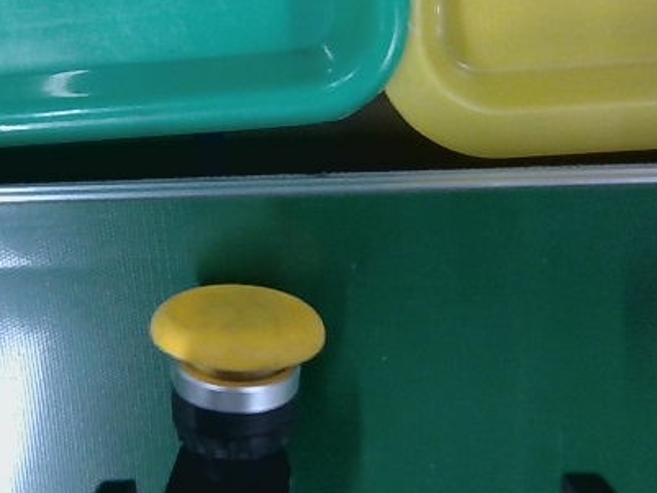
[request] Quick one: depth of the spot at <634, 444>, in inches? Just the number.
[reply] 7.6
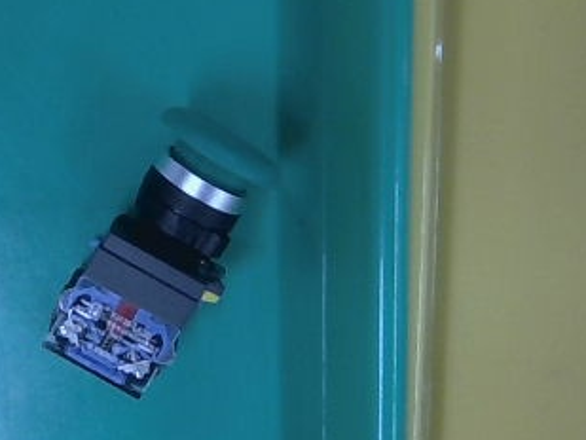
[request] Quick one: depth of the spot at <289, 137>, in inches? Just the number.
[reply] 10.7
